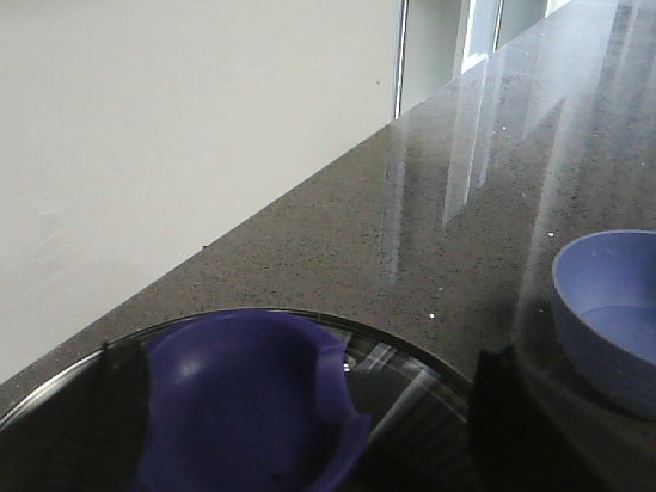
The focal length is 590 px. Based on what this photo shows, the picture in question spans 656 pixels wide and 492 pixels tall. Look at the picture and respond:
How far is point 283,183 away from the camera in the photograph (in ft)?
1.92

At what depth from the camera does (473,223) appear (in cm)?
55.5

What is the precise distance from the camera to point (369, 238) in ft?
1.75

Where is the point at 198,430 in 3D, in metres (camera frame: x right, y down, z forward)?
(-0.029, 0.041, 0.133)

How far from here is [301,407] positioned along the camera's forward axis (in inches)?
5.48

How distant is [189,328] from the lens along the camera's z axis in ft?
0.49

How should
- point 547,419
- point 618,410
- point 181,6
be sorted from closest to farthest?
point 547,419
point 618,410
point 181,6

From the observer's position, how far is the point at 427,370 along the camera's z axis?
210 mm

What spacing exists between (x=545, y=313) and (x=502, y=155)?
0.28m

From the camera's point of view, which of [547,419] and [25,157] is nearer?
[547,419]

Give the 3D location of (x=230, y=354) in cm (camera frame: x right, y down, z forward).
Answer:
(-2.5, 2.7, 15.0)

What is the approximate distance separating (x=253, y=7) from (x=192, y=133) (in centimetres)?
11.5

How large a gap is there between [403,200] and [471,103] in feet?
0.95

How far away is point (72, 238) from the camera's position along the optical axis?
39.3 centimetres

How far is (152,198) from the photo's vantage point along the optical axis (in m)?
0.44

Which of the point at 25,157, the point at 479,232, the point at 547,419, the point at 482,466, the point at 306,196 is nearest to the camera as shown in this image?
the point at 547,419

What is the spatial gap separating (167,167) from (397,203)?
0.24 meters

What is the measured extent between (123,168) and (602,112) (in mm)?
638

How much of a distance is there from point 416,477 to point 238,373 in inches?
2.87

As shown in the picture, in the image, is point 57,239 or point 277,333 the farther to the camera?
point 57,239

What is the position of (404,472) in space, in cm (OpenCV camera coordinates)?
(2.3, 6.9, 18.6)

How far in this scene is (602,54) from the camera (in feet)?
3.25

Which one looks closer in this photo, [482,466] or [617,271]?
[482,466]
